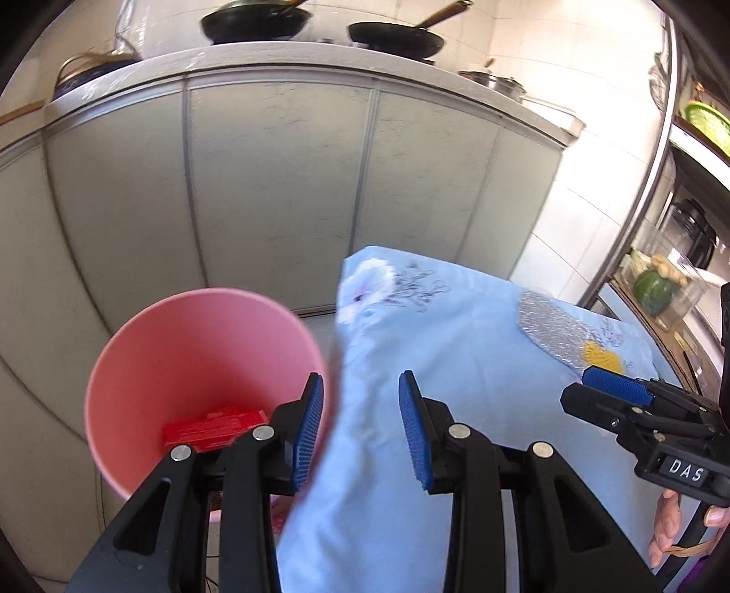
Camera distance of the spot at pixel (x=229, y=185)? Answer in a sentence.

The estimated depth of the spot at pixel (x=229, y=185) from the camera is 0.513m.

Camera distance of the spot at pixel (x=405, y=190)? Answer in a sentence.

The estimated depth of the spot at pixel (x=405, y=190) from the camera is 0.678m.

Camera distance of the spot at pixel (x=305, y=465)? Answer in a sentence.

The estimated depth of the spot at pixel (x=305, y=465) from the camera is 0.076m.

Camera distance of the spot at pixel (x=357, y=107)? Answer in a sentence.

The estimated depth of the spot at pixel (x=357, y=107) from the camera is 0.487m.

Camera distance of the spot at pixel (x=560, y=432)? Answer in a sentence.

The estimated depth of the spot at pixel (x=560, y=432) from the camera is 0.206m.

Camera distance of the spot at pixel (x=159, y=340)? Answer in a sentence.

The estimated depth of the spot at pixel (x=159, y=340) from the camera is 0.243m.

